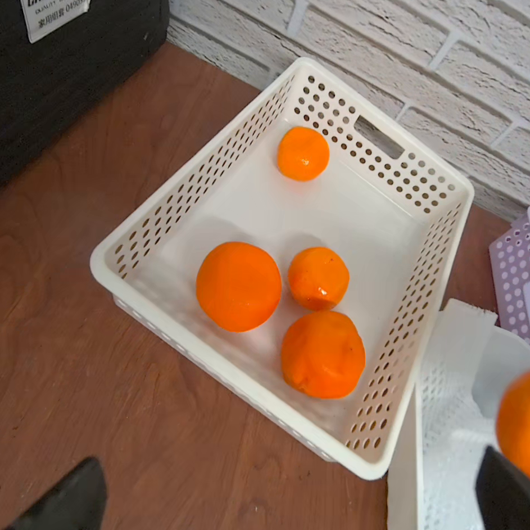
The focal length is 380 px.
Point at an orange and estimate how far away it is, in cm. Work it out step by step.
Position in the image: (237, 286)
Opposite edges: (200, 267), (276, 306)
Span in pixels = sqrt((276 - 200)**2 + (306 - 267)**2) = 85 px
True span ~ 7.3 cm
Depth = focal length * true span / span in pixels = 380 * 7.3 / 85 = 32.6 cm
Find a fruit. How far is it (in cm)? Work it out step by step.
Position in the image: (323, 357)
Opposite edges: (281, 354), (365, 354)
Span in pixels = 365 - 281 = 84 px
True span ~ 7.1 cm
Depth = focal length * true span / span in pixels = 380 * 7.1 / 84 = 32.1 cm
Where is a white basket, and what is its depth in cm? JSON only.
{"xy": [383, 209], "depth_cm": 49.4}
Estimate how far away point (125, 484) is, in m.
0.284
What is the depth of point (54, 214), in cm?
35.1
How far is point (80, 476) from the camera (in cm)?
8.4
